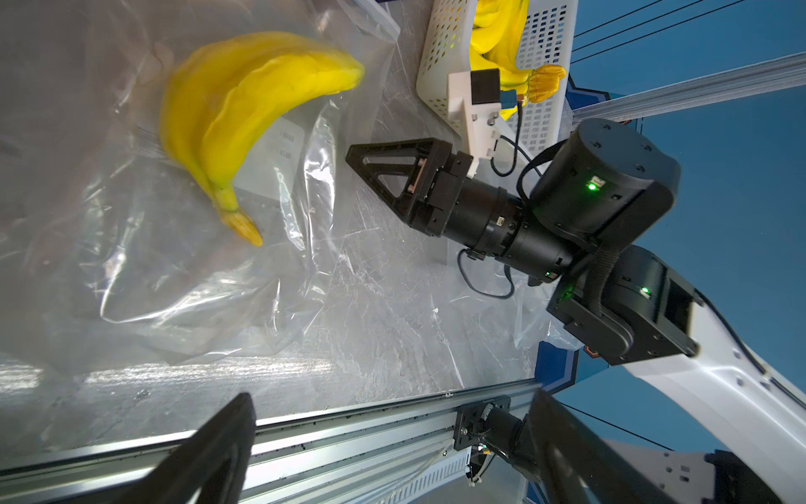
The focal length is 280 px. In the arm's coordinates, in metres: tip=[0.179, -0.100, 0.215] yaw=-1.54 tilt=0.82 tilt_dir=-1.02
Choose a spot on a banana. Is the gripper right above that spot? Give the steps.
Banana: at (247, 77)
Spot straight below the gripper: (233, 293)
Error right in the picture ≈ -0.004 m
Error up in the picture ≈ 0.139 m
Picture right, in the arm's axes = (cos(yaw), sin(yaw)) = (cos(-1.54), sin(-1.54)) = (0.031, -1.000)
Picture up, in the arm's axes = (-sin(yaw), cos(yaw)) = (1.000, 0.031)
Move = error right * picture right + error up * picture up = -0.004 * (0.031, -1.000) + 0.139 * (1.000, 0.031) = (0.139, 0.008) m
Target = tip + move = (0.179, -0.100) + (0.139, 0.008) = (0.318, -0.092) m
Length of the move = sqrt(0.139^2 + 0.008^2) = 0.139 m
Lined up (within 0.02 m)? 0.139 >= 0.02, so no
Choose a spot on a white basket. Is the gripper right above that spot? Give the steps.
White basket: at (449, 35)
Spot straight below the gripper: (233, 293)
Error right in the picture ≈ 0.216 m
Error up in the picture ≈ 0.250 m
Picture right, in the arm's axes = (cos(yaw), sin(yaw)) = (cos(-1.54), sin(-1.54)) = (0.031, -1.000)
Picture up, in the arm's axes = (-sin(yaw), cos(yaw)) = (1.000, 0.031)
Move = error right * picture right + error up * picture up = 0.216 * (0.031, -1.000) + 0.250 * (1.000, 0.031) = (0.257, -0.208) m
Target = tip + move = (0.179, -0.100) + (0.257, -0.208) = (0.436, -0.308) m
Length of the move = sqrt(0.257^2 + (-0.208)^2) = 0.331 m
Lined up (within 0.02 m)? 0.331 >= 0.02, so no
